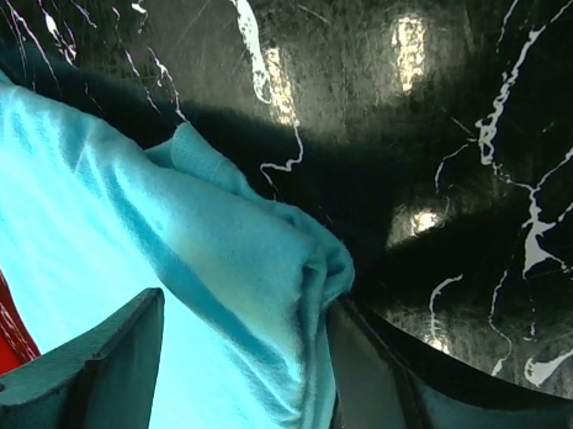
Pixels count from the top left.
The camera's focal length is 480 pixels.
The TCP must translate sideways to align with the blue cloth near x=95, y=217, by 0.055 m left.
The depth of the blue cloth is 0.176 m.
